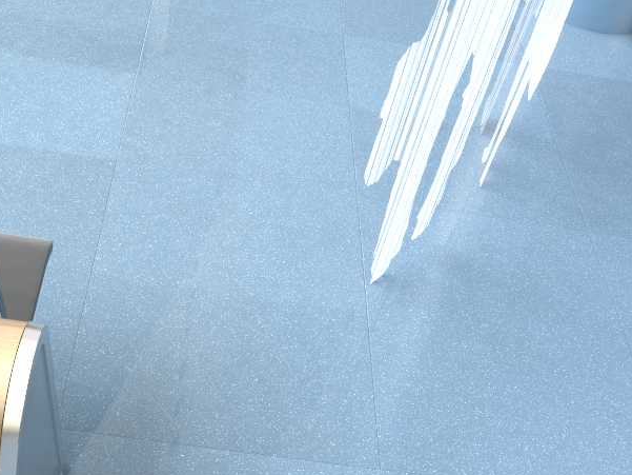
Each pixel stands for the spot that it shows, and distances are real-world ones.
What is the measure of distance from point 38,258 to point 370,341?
95cm

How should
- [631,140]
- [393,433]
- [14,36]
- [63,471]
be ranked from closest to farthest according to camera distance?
[63,471], [393,433], [14,36], [631,140]

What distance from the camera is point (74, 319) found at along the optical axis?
7.43ft

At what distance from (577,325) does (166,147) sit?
1.31 metres

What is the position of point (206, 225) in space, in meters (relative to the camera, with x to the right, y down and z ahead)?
(-0.31, -0.03, 2.63)

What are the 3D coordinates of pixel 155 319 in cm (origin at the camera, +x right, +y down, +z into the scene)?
(-41, 21, 232)

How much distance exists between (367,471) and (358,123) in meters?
1.39

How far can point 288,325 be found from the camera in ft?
7.90

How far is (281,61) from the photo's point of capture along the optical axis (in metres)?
3.37

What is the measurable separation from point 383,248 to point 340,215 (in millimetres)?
316

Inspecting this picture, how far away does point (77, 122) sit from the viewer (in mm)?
2857

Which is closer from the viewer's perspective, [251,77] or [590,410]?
[590,410]

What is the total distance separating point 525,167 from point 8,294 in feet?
6.40

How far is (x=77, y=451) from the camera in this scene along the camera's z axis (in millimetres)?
1990

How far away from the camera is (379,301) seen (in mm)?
2549

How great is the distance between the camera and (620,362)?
2576 millimetres

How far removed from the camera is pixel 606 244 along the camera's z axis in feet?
9.70

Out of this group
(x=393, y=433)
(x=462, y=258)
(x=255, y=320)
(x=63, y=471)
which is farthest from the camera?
(x=462, y=258)

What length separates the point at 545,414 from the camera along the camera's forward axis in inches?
93.5

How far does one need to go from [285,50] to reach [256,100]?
1.23ft

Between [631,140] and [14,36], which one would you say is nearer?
[14,36]

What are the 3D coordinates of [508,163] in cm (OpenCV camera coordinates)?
(64, -25, 318)
